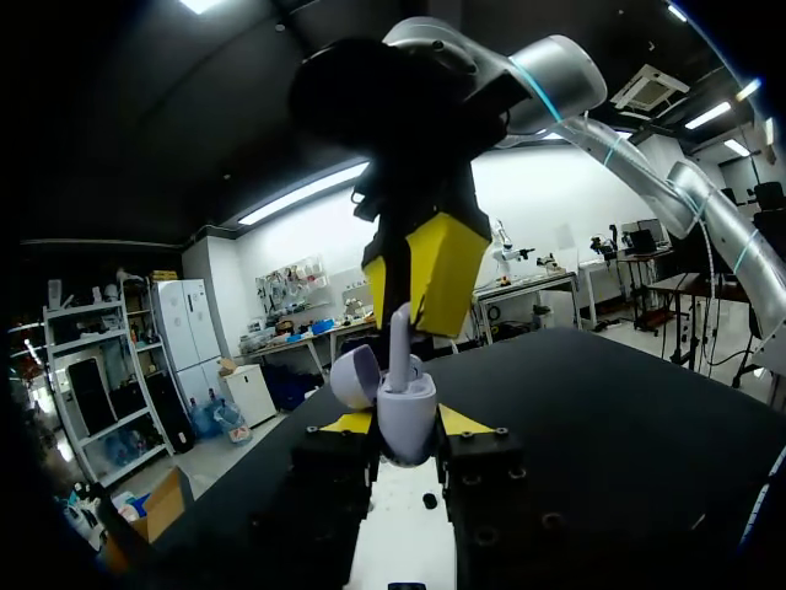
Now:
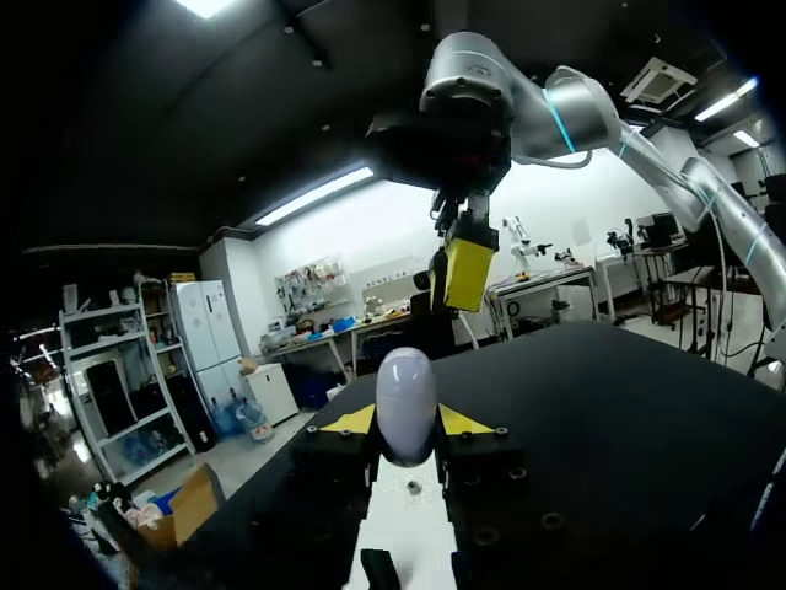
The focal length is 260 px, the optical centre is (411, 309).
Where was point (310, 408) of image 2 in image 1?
[287, 410]
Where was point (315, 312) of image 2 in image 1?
[294, 314]
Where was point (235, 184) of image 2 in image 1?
[220, 182]
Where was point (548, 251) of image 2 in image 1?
[530, 256]
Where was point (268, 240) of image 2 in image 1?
[250, 239]
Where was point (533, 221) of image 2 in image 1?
[516, 226]
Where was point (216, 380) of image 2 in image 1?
[196, 380]
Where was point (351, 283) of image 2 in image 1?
[332, 285]
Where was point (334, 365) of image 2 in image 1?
[313, 367]
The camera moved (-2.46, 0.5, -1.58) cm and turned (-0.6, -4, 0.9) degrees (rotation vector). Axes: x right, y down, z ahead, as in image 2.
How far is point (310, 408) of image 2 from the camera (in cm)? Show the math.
Match in image 1: (287, 410)
Lens distortion: too large to triangulate
Estimated depth ≈ 265.7 cm
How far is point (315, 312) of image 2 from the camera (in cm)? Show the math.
Match in image 1: (294, 314)
Lens distortion: too large to triangulate
Estimated depth ≈ 341.9 cm
